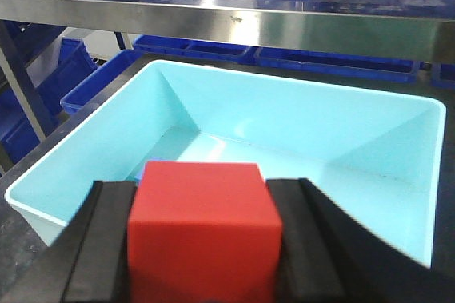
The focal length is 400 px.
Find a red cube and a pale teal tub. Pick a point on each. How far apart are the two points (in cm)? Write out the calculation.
Red cube: pixel (205, 225), depth ≈ 8.5 cm
Pale teal tub: pixel (365, 144), depth ≈ 40.4 cm
Offset across the image ≈ 16.8 cm
Depth offset = 40.4 - 8.5 = 31.9 cm
Distance = √(offset across the image² + depth offset²) = √(16.8² + 31.9²) = 36.1 cm
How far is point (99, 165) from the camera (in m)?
0.427
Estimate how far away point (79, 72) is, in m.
1.613
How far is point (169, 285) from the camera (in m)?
0.090
